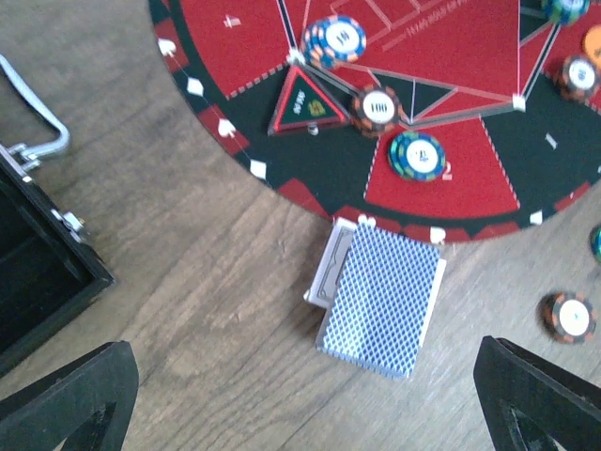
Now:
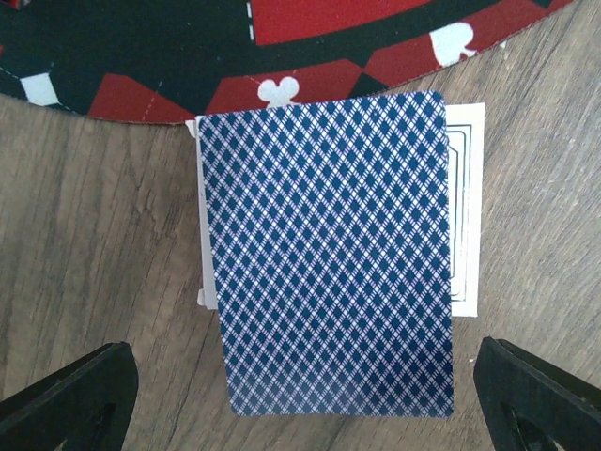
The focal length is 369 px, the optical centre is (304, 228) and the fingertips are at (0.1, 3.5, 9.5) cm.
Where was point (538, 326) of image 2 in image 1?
[439, 369]
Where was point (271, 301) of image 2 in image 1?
[355, 309]
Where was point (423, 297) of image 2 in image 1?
[412, 328]
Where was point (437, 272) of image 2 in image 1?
[419, 321]
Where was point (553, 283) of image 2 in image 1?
[449, 350]
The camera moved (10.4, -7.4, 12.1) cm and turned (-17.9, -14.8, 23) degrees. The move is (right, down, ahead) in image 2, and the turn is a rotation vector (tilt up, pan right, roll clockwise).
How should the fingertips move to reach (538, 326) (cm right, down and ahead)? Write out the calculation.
In image 1: (439, 369)
Lens distortion: small
With the camera's turn undone = (439, 369) rotated by (17.9, 14.8, -23) degrees = (578, 172)
Shift in y = 172 - 326 = -154 px
Pixels from centre = 172 - 228 = -56 px
Depth = (focal length · move down - pixels from centre · move ahead) / shift = (369 · (-7.4) - (-56) · 12.1) / (-154) = (-2730.6 - (-677.6)) / (-154) = -2053 / (-154) = 13.3 cm
Right of the camera ≈ 8.6 cm
Down from the camera ≈ 3.6 cm
From the fingertips = (right, down, depth) - fingertips = (8.6, 3.6, 13.3) - (0.1, 3.5, 9.5) = (8.5, 0.1, 3.8) cm
Between the fingers? no
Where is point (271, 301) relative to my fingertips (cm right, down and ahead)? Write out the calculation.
In image 1: (355, 309)
Lens distortion: small
With the camera's turn undone = (355, 309) rotated by (17.9, 14.8, -23) degrees = (462, 148)
Shift in x = 462 - 271 = 191 px
Pixels from centre = 462 - 304 = 158 px
Depth = (focal length · move right - pixels from centre · move ahead) / shift = (369 · 10.4 - 158 · 12.1) / 191 = (3837.6 - 1911.8) / 191 = 1925.8 / 191 = 10.1 cm
Right of the camera = (x - centre x) · depth / focal length = (271 - 304) · 10.1 / 369 = -0.9 cm
Down from the camera = (y - centre y) · depth / focal length = (301 - 228) · 10.1 / 369 = 2.0 cm
From the fingertips = (right, down, depth) - fingertips = (-0.9, 2.0, 10.1) - (0.1, 3.5, 9.5) = (-1.0, -1.5, 0.6) cm
Between the fingers? maybe
